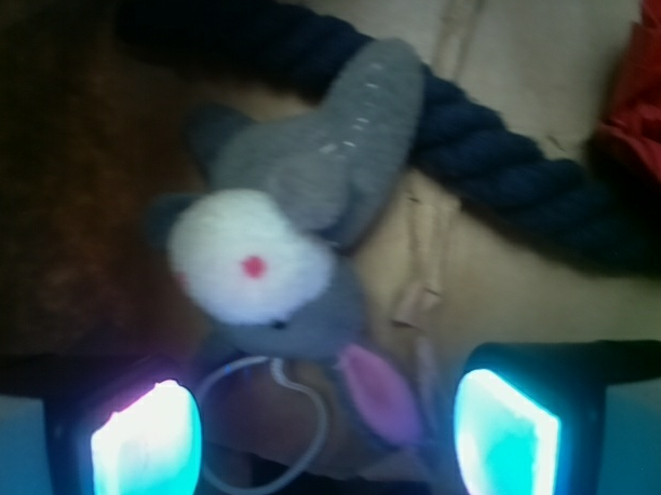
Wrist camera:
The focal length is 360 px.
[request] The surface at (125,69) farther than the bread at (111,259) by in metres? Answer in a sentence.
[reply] I'd need a view that shows the bread, and this one doesn't.
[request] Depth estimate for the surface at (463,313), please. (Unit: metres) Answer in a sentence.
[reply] From where the picture was taken, the surface at (463,313) is about 0.098 m away.
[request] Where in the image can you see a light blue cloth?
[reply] There isn't a light blue cloth in this view.
